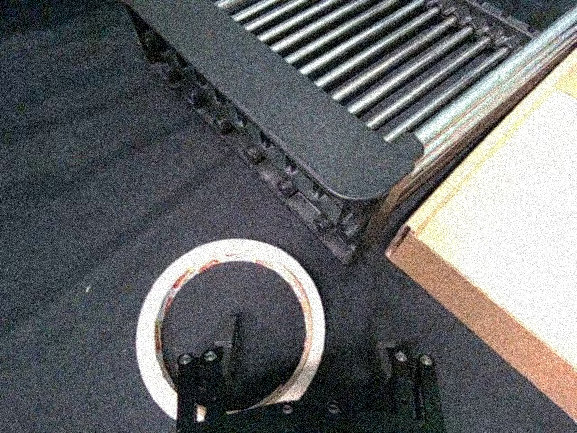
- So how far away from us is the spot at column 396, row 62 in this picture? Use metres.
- 0.259 m.
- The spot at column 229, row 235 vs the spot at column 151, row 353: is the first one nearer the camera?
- No.
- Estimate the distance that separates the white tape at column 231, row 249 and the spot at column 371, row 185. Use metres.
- 0.100 m.
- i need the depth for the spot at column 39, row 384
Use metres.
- 0.170 m.
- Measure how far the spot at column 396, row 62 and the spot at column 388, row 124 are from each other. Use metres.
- 0.053 m.
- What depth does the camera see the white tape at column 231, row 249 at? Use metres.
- 0.194 m.
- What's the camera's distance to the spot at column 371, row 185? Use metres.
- 0.119 m.
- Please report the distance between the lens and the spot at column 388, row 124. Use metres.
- 0.244 m.
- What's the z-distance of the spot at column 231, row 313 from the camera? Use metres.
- 0.187 m.
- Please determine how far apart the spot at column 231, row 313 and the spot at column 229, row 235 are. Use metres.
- 0.046 m.
